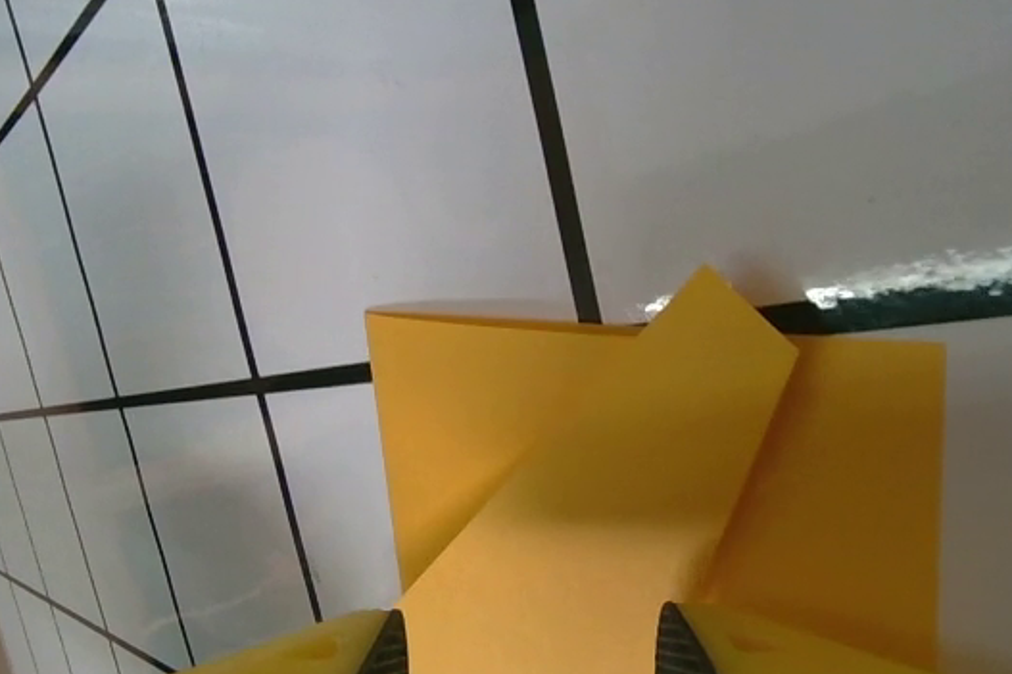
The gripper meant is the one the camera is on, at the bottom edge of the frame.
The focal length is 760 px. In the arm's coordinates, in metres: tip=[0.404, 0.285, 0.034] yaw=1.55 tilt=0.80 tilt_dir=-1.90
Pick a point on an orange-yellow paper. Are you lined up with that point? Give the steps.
Orange-yellow paper: at (530, 615)
Spot straight below the gripper: (600, 602)
Gap right in the picture ≈ -0.012 m
Gap up in the picture ≈ -0.007 m
Picture right, in the arm's axes = (cos(yaw), sin(yaw)) = (cos(1.55), sin(1.55)) = (0.021, 1.000)
Picture up, in the arm's axes = (-sin(yaw), cos(yaw)) = (-1.000, 0.021)
Move = gap right * picture right + gap up * picture up = -0.012 * (0.021, 1.000) + (-0.007) * (-1.000, 0.021) = (0.007, -0.012) m
Goal = tip + move = (0.404, 0.285) + (0.007, -0.012) = (0.411, 0.273) m
Length of the move = sqrt(0.007^2 + (-0.012)^2) = 0.014 m
Lined up (within 0.02 m)? 0.014 < 0.02, so yes
